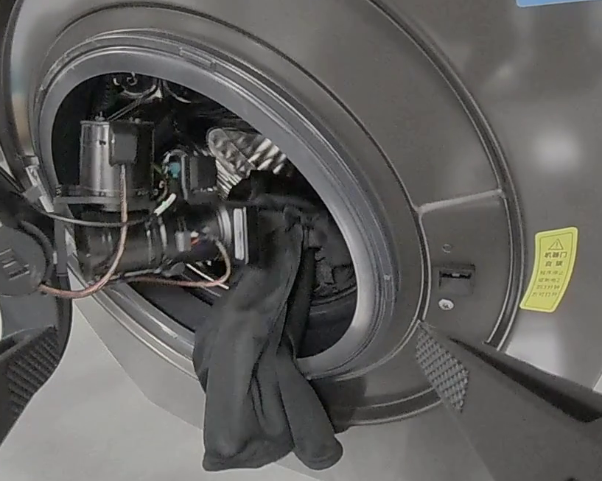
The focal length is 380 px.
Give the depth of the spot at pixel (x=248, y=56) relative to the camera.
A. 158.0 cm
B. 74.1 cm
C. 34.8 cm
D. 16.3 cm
D.
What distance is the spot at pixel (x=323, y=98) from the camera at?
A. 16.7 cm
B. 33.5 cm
A.
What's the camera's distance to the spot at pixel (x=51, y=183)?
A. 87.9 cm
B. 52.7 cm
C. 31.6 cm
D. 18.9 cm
C.
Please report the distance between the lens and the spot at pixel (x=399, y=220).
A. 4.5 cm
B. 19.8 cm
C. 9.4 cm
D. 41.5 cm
B.
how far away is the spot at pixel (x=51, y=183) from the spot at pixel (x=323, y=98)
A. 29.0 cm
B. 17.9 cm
A.
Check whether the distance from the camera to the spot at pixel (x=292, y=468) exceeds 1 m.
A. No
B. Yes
A.
